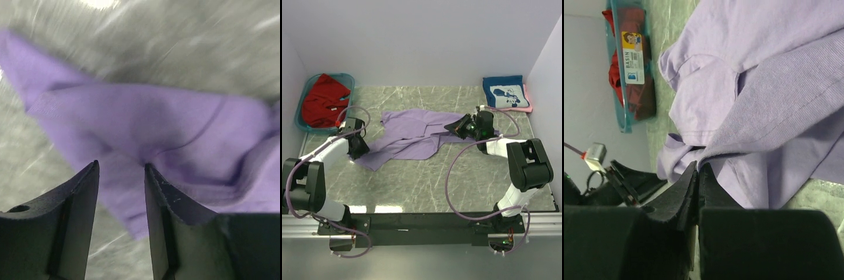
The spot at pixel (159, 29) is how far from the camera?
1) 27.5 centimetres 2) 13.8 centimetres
2)
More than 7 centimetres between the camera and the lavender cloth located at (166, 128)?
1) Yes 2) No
1)
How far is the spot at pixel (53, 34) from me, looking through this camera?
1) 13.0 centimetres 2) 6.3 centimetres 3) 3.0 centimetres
1)
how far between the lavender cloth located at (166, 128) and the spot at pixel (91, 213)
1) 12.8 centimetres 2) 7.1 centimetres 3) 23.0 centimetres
2)
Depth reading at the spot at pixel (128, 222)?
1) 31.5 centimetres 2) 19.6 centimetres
2)
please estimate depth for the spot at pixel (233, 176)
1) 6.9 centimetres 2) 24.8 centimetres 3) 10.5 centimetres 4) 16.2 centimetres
4)
